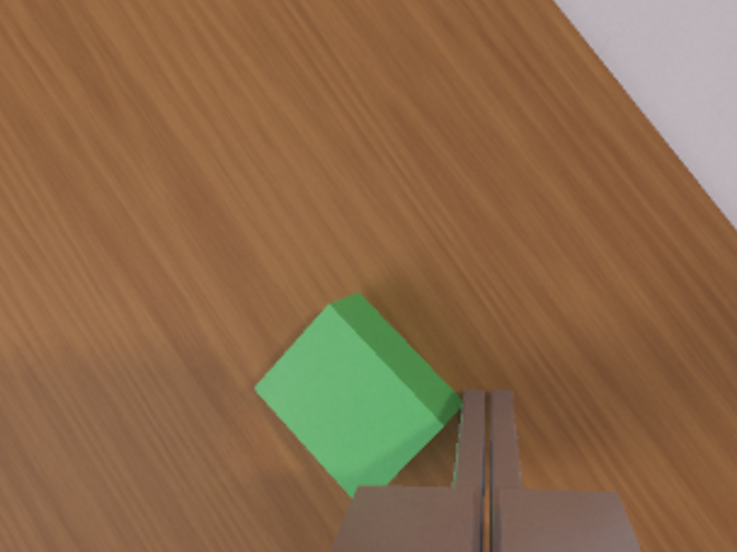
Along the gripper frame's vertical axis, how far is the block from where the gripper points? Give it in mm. up 8
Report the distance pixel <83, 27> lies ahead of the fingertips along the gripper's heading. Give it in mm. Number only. 27
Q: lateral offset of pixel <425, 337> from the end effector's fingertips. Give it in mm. left 12
